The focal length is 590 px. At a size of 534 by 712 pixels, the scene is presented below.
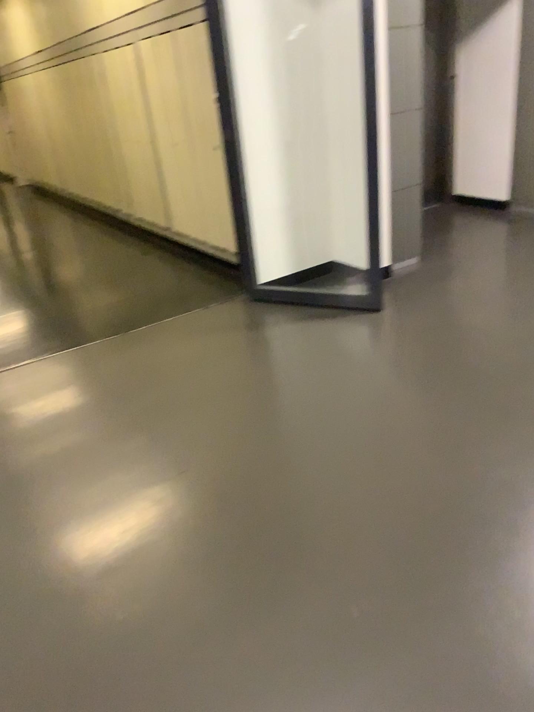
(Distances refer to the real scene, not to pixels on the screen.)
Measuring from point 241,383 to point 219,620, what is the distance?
1.45 m

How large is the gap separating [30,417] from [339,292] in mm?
2137

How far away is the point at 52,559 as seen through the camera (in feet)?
6.67

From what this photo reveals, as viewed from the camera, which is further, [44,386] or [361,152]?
[361,152]

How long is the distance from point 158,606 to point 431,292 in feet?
9.03

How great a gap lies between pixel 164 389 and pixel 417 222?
89.2 inches

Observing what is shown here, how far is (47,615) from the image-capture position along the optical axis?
5.96 feet

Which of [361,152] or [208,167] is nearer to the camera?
[361,152]

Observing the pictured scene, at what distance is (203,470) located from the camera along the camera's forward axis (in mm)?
2416

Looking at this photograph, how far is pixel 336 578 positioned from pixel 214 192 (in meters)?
3.21

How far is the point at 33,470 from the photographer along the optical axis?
2.54 metres

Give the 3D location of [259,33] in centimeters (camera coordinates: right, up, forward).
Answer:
(-4, 197, 367)

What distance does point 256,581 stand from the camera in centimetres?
185

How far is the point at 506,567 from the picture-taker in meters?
1.77

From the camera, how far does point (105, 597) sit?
1.85m

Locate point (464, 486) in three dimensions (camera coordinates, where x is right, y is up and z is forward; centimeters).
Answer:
(72, -50, 213)

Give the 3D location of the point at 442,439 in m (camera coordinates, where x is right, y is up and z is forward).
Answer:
(0.72, -0.37, 2.40)

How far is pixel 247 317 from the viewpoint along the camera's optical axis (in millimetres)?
3850

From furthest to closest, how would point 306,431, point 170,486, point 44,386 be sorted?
point 44,386, point 306,431, point 170,486

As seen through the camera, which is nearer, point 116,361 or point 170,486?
point 170,486

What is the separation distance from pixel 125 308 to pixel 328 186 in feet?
5.52

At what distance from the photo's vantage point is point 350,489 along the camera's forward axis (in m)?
2.20

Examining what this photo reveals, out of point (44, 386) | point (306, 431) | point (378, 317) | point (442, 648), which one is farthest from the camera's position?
point (378, 317)
